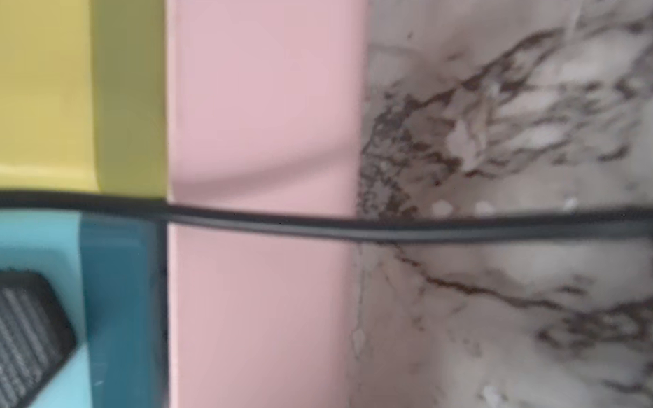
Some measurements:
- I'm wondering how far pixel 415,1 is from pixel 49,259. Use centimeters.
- 8.4 cm
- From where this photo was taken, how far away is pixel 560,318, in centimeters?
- 7.6 cm
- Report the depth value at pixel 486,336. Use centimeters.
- 8.5 cm
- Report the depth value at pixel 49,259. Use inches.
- 2.9 in
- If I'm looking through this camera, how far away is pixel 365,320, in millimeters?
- 107 mm
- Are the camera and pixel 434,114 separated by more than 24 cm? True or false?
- false
